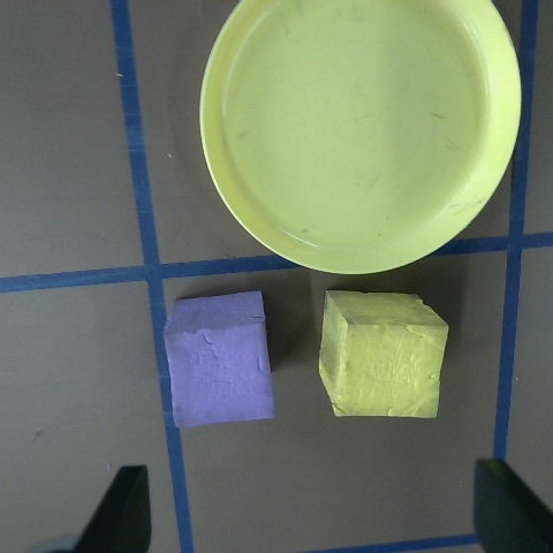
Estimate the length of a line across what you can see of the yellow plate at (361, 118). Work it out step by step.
Real size ≈ 18.2 cm
Opposite edges: (202, 136), (515, 136)
Size in the image = 515 − 202 = 313 px
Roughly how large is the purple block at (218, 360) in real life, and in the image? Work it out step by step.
Real size ≈ 7.5 cm
Opposite edges: (211, 297), (225, 421)
Size in the image = √((225 − 211)² + (421 − 297)²) = 125 px
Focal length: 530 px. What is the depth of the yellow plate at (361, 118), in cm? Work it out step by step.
Depth = focal length × real size ÷ size in the image = 530 × 18.2 ÷ 313 = 30.8 cm
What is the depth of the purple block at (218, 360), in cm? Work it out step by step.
Depth = focal length × real size ÷ size in the image = 530 × 7.5 ÷ 125 = 31.8 cm
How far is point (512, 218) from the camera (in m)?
0.343
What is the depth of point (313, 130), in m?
0.315
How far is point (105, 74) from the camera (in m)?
0.305
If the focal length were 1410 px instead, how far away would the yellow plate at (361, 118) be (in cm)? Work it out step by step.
Depth = focal length × real size ÷ size in the image = 1410 × 18.2 ÷ 313 = 82.0 cm
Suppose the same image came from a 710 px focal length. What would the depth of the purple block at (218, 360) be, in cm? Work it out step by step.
Depth = focal length × real size ÷ size in the image = 710 × 7.5 ÷ 125 = 42.6 cm
